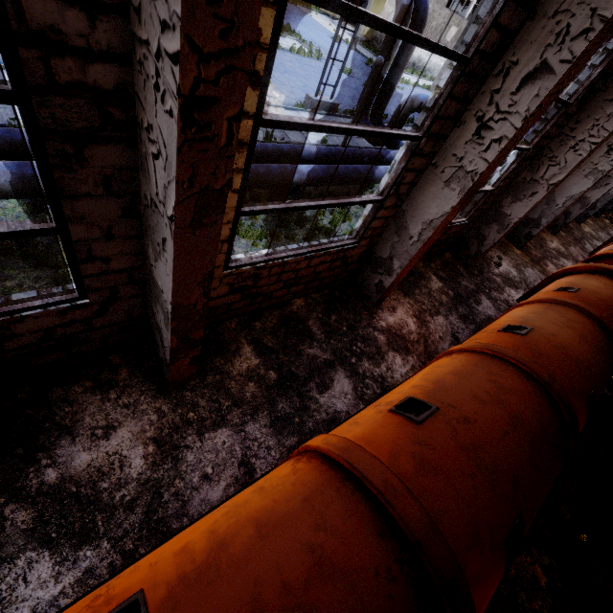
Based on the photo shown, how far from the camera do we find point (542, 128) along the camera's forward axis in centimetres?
683

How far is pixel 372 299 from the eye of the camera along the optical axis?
22.9ft

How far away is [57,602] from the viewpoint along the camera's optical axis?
2982mm

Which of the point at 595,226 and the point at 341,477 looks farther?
the point at 595,226

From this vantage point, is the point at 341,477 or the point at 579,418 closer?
the point at 341,477

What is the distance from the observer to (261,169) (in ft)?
24.7

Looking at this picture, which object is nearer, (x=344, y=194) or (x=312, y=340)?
(x=312, y=340)

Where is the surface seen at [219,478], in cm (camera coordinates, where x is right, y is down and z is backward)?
(-115, 228, -407)

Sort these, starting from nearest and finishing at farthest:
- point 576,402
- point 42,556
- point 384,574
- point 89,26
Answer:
point 89,26, point 384,574, point 42,556, point 576,402

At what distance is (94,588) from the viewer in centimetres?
303

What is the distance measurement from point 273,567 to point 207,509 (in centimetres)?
214

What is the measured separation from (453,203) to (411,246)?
1063 millimetres

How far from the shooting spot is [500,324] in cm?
566

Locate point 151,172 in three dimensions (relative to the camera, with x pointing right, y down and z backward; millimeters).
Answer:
(-1209, -1045, -2396)

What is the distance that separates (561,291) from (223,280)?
287 inches

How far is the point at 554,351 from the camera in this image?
468 centimetres

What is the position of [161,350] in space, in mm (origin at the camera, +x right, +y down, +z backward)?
(-1957, 588, -4133)

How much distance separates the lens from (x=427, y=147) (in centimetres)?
473

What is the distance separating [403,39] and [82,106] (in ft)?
9.87

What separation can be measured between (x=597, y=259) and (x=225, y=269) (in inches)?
483

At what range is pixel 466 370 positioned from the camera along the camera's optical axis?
4137 millimetres

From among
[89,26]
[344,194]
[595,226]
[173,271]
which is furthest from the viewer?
[595,226]

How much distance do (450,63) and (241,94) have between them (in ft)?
12.2
